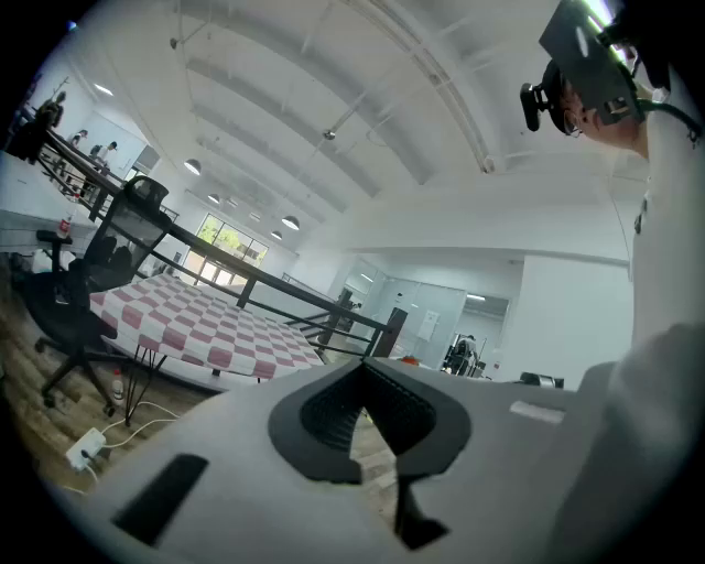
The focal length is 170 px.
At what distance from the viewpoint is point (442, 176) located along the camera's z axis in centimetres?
256.2

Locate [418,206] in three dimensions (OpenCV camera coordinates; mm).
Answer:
(1082, -1322, 2732)

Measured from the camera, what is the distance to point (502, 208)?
155.8cm

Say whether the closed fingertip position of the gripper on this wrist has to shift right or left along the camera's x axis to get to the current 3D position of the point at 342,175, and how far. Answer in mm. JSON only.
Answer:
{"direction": "left", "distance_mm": 401}

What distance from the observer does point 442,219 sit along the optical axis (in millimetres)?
2211

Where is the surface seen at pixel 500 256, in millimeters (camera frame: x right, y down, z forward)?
(1663, -286, 1576)

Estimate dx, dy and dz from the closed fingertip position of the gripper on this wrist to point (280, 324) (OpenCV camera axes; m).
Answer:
(-0.592, 0.280, 1.073)

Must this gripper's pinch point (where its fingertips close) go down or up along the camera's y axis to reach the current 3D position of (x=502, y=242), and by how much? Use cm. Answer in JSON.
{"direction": "up", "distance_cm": 46.5}

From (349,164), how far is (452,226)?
2.93 m

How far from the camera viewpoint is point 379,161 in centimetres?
307.7

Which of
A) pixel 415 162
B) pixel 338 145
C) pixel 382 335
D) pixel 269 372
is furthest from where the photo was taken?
pixel 338 145

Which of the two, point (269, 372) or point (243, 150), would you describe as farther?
point (243, 150)

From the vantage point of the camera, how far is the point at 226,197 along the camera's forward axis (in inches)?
214.96

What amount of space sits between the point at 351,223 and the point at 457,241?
312.3cm

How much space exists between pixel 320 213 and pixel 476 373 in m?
7.63

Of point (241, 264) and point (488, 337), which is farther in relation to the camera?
point (488, 337)

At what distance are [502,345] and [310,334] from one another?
150.54 inches

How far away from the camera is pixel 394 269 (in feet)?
18.12

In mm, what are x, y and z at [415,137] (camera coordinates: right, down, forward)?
(984, -2414, 2203)

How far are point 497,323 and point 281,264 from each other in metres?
8.00

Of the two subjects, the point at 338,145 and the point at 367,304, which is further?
the point at 367,304

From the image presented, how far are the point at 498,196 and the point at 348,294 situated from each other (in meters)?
3.06

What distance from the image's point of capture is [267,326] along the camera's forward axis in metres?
1.00

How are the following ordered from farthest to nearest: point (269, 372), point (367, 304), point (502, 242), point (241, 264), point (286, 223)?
1. point (367, 304)
2. point (286, 223)
3. point (502, 242)
4. point (241, 264)
5. point (269, 372)

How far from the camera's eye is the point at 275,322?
1171mm

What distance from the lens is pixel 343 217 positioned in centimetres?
512.7

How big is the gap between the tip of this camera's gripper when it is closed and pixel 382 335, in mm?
2119
